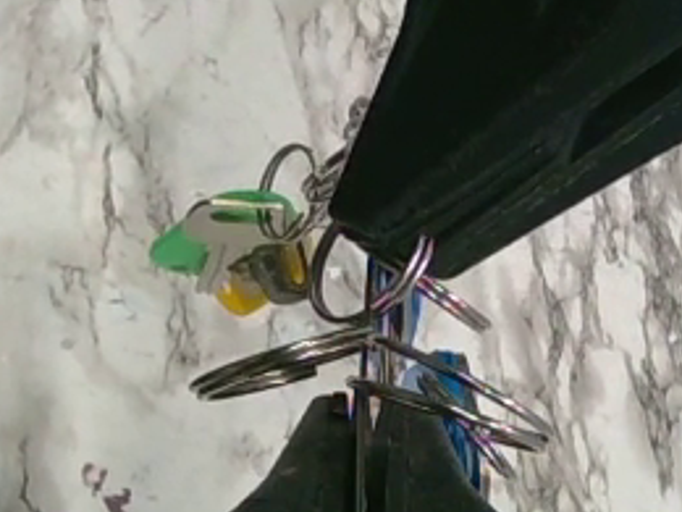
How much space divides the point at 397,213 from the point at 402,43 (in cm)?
2.4

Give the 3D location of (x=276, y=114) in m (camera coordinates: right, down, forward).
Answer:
(-0.026, -0.059, 0.433)

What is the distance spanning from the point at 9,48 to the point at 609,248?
317 millimetres

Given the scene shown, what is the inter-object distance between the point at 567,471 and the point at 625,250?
141 millimetres

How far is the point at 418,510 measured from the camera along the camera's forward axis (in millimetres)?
96

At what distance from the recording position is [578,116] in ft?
0.396

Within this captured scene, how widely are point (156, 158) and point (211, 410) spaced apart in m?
0.097

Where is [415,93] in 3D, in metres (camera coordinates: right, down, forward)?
(0.010, -0.021, 0.135)

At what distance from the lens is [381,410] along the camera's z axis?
133mm

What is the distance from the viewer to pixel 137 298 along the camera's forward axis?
367mm

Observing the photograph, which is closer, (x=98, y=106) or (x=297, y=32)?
(x=98, y=106)

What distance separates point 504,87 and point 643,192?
0.481 meters

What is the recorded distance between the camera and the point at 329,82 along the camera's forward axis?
458 mm

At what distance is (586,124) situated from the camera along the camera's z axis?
0.123m

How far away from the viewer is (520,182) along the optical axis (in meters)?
0.130

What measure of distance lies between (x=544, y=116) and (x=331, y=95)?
1.119ft

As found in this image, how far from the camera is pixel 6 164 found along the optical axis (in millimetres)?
355

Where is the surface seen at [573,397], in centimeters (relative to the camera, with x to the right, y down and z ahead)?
(11.1, 6.8, 48.2)

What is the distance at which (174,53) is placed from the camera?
413mm
